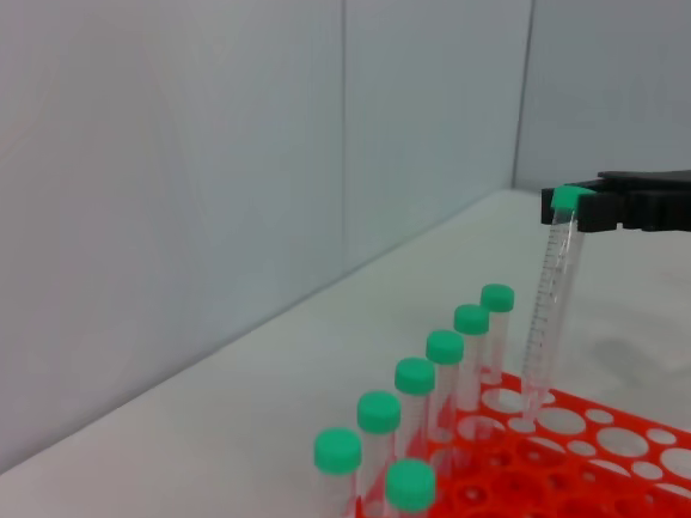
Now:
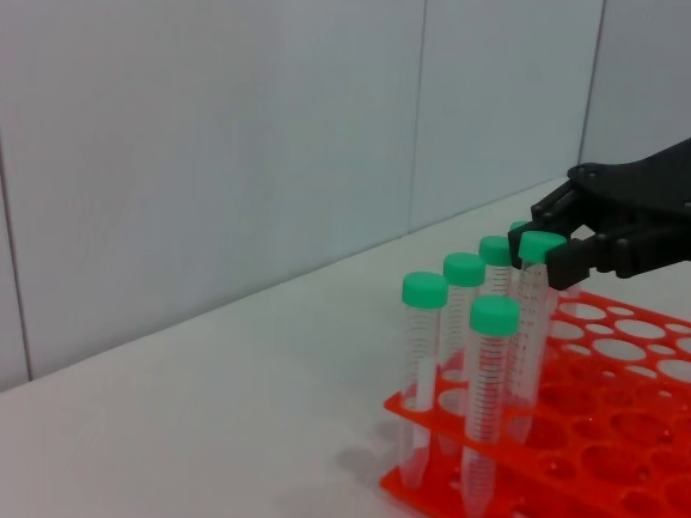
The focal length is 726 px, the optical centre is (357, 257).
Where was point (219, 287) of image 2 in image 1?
[144, 373]
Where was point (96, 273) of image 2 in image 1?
[6, 390]
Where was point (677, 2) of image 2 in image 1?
[603, 13]
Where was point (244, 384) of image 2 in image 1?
[170, 500]
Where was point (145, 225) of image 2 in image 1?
[56, 332]
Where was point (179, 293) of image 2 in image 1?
[101, 389]
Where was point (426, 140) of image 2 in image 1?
[354, 184]
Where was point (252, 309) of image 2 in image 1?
[180, 394]
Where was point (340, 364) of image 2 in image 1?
[270, 461]
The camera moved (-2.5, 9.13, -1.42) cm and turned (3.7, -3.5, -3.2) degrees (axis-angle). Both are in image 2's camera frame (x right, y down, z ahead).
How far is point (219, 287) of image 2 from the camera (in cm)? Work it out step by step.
Same point in image 1: (144, 373)
Lens distortion: small
With the camera's turn undone = (144, 373) rotated by (-3.7, 3.5, 3.2) degrees = (182, 408)
Disparity in y = 408 - 287 = 121 px
Pixels from centre = 408 - 257 = 151 px
Depth = (focal length · move down - pixels from centre · move ahead) / disparity = (726 · 9.13 - 151 · (-1.42)) / 121 = (6628.38 - (-214.42)) / 121 = 6842.8 / 121 = 56.6 cm
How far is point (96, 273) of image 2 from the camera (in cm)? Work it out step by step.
Same point in image 1: (6, 390)
Lens distortion: small
With the camera's turn undone = (6, 390) rotated by (-3.7, 3.5, 3.2) degrees = (47, 416)
Disparity in y = 416 - 273 = 143 px
Pixels from centre = 416 - 257 = 159 px
Depth = (focal length · move down - pixels from centre · move ahead) / disparity = (726 · 9.13 - 159 · (-1.42)) / 143 = (6628.38 - (-225.78)) / 143 = 6854.16 / 143 = 47.9 cm
